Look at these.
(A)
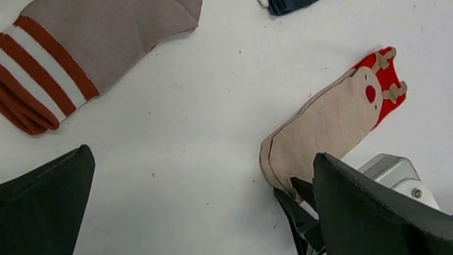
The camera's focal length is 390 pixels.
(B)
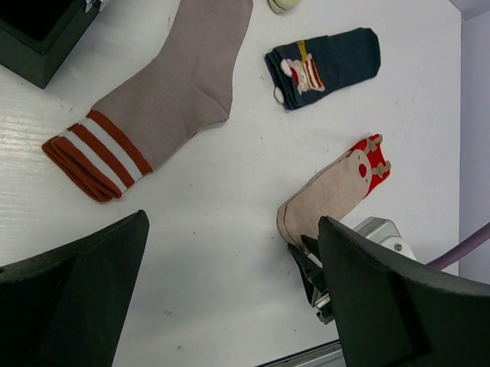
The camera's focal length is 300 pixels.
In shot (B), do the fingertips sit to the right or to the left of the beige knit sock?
left
